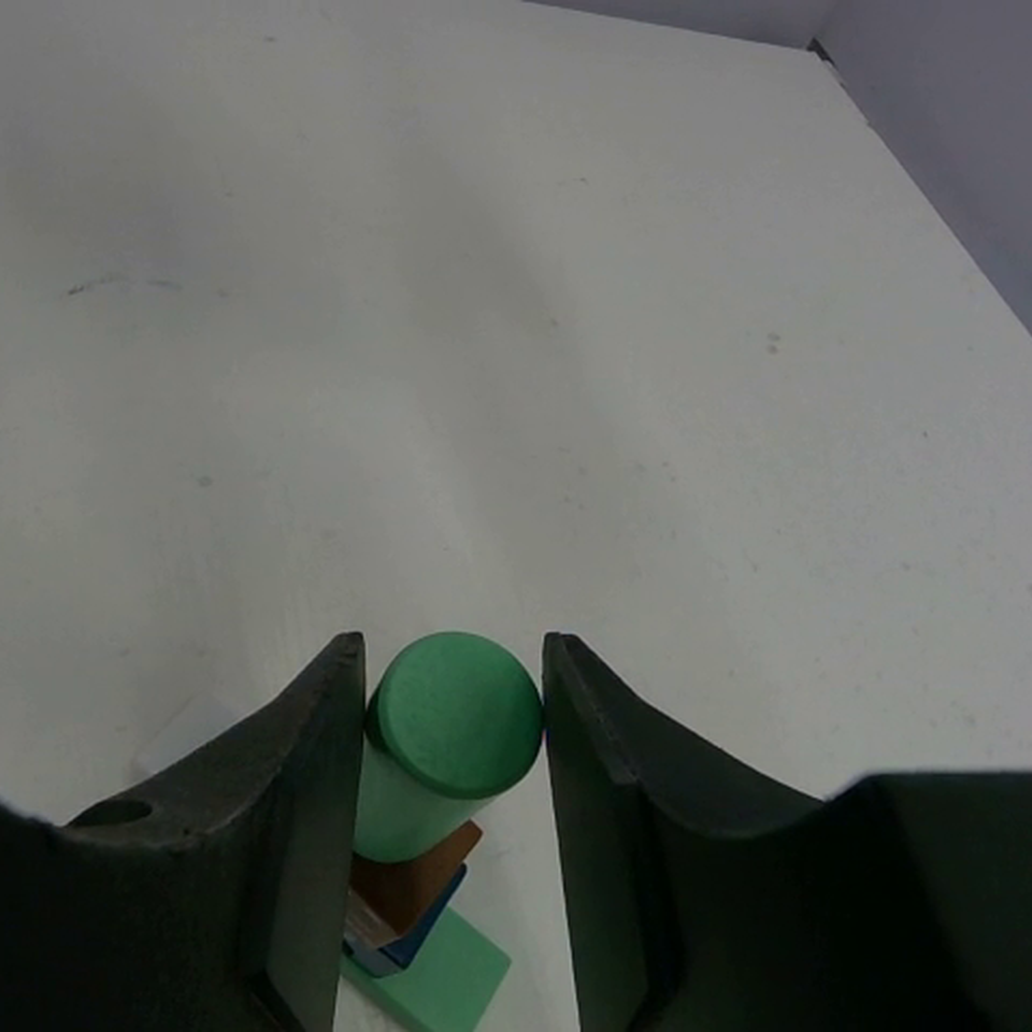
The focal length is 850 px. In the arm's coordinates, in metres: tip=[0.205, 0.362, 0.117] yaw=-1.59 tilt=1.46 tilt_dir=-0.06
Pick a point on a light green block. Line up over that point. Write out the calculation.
Light green block: at (443, 994)
Where the gripper would land: (461, 631)
Error right in the picture ≈ 0.039 m, ignoring height (the point only appears left of the landing spot because of the viewpoint)
Error up in the picture ≈ -0.047 m
Picture right, in the arm's axes = (cos(yaw), sin(yaw)) = (cos(-1.59), sin(-1.59)) = (-0.019, -1.000)
Picture up, in the arm's axes = (-sin(yaw), cos(yaw)) = (1.000, -0.019)
Move = error right * picture right + error up * picture up = 0.039 * (-0.019, -1.000) + (-0.047) * (1.000, -0.019) = (-0.048, -0.038) m
Goal = tip + move = (0.205, 0.362) + (-0.048, -0.038) = (0.157, 0.324) m
Distance to move = sqrt((-0.048)^2 + (-0.038)^2) = 0.061 m
Already lined up (within 0.02 m)? 0.061 >= 0.02, so no
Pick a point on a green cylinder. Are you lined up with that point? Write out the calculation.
Green cylinder: at (454, 721)
Where the gripper would land: (461, 631)
Error right in the picture ≈ -0.003 m
Error up in the picture ≈ -0.017 m
Picture right, in the arm's axes = (cos(yaw), sin(yaw)) = (cos(-1.59), sin(-1.59)) = (-0.019, -1.000)
Picture up, in the arm's axes = (-sin(yaw), cos(yaw)) = (1.000, -0.019)
Move = error right * picture right + error up * picture up = -0.003 * (-0.019, -1.000) + (-0.017) * (1.000, -0.019) = (-0.017, 0.003) m
Goal = tip + move = (0.205, 0.362) + (-0.017, 0.003) = (0.188, 0.365) m
Distance to move = sqrt((-0.017)^2 + 0.003^2) = 0.017 m
Lined up (within 0.02 m)? 0.017 < 0.02, so yes
